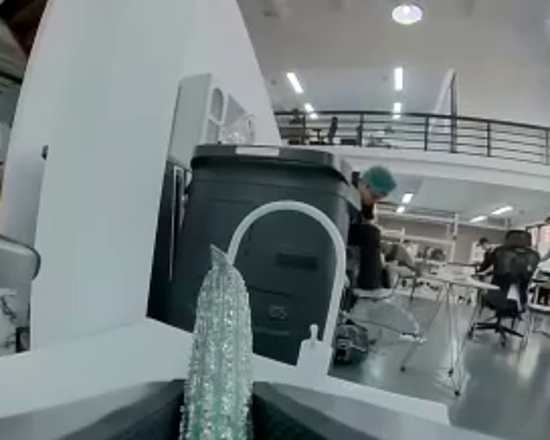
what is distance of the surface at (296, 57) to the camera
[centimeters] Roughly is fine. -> approximately 582cm
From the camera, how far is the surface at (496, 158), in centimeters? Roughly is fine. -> approximately 520cm
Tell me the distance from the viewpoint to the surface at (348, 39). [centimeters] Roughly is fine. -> approximately 544cm
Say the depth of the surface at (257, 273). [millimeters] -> approximately 899mm
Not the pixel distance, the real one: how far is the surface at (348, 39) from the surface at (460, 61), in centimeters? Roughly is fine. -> approximately 214cm
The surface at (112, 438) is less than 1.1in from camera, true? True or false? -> false
